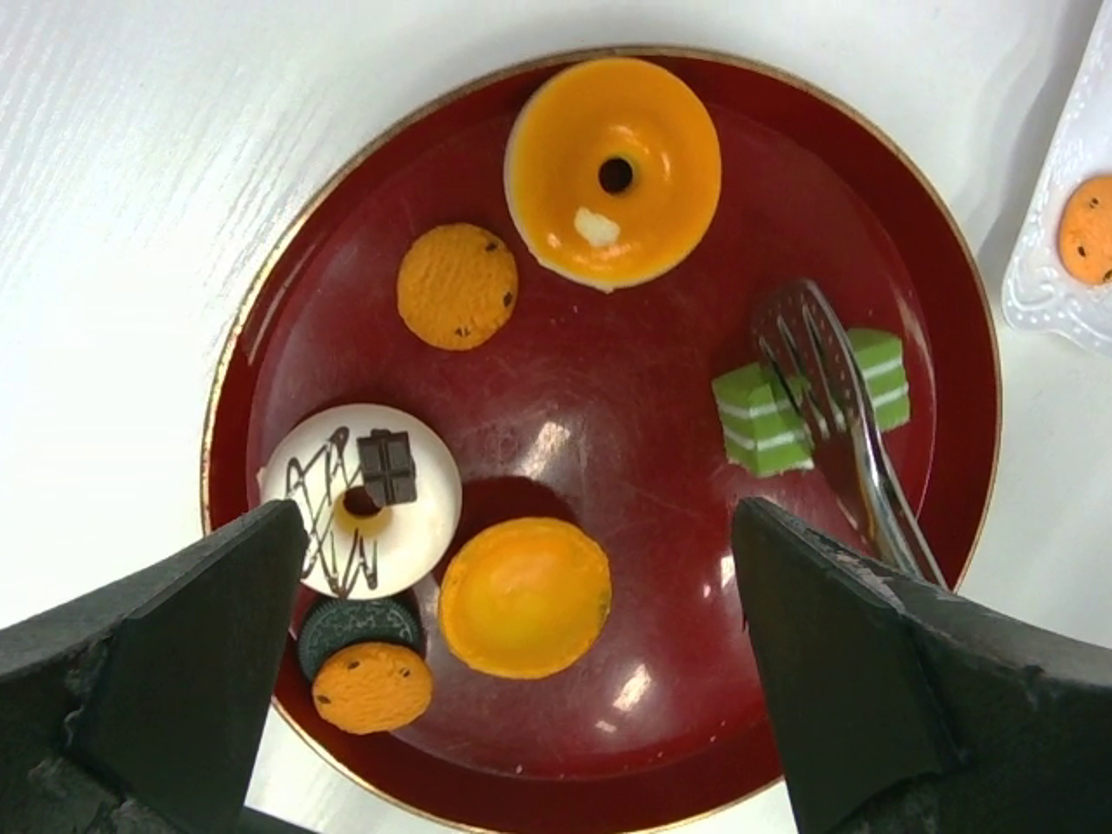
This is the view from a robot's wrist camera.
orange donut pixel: (x=614, y=171)
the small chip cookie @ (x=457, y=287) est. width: 4.1 centimeters.
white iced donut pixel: (x=360, y=499)
